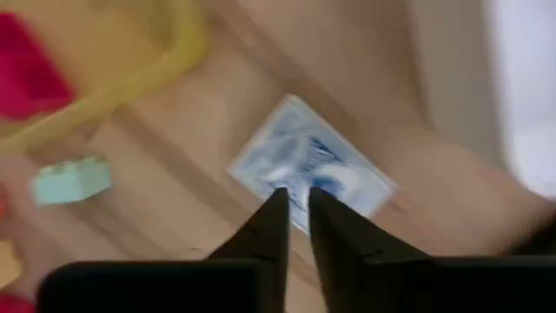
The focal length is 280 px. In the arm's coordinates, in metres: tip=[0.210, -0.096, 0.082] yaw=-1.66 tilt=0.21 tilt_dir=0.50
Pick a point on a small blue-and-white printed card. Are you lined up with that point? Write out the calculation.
Small blue-and-white printed card: at (310, 167)
Going straight down, the gripper lands at: (307, 157)
Offset right in the image ≈ 0.003 m
Offset up in the image ≈ -0.007 m
Image right, in the arm's axes = (cos(yaw), sin(yaw)) = (cos(-1.66), sin(-1.66)) = (-0.089, -0.996)
Image up, in the arm's axes = (-sin(yaw), cos(yaw)) = (0.996, -0.089)
Move = offset right × image right + offset up × image up = 0.003 × (-0.089, -0.996) + (-0.007) × (0.996, -0.089) = (-0.007, -0.002) m
New position = tip + move = (0.210, -0.096) + (-0.007, -0.002) = (0.203, -0.098) m
Distance to move = √((-0.007)² + (-0.002)²) = 0.007 m
Lined up (within 0.02 m)? 0.007 < 0.02, so yes
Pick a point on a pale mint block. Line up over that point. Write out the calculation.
Pale mint block: at (73, 179)
Going straight down, the gripper lands at: (307, 157)
Offset right in the image ≈ -0.157 m
Offset up in the image ≈ -0.013 m
Image right, in the arm's axes = (cos(yaw), sin(yaw)) = (cos(-1.66), sin(-1.66)) = (-0.089, -0.996)
Image up, in the arm's axes = (-sin(yaw), cos(yaw)) = (0.996, -0.089)
Move = offset right × image right + offset up × image up = -0.157 × (-0.089, -0.996) + (-0.013) × (0.996, -0.089) = (0.001, 0.158) m
New position = tip + move = (0.210, -0.096) + (0.001, 0.158) = (0.211, 0.062) m
Distance to move = √(0.001² + 0.158²) = 0.158 m
Lined up to begin with (within 0.02 m)? 0.158 ≥ 0.02, so no
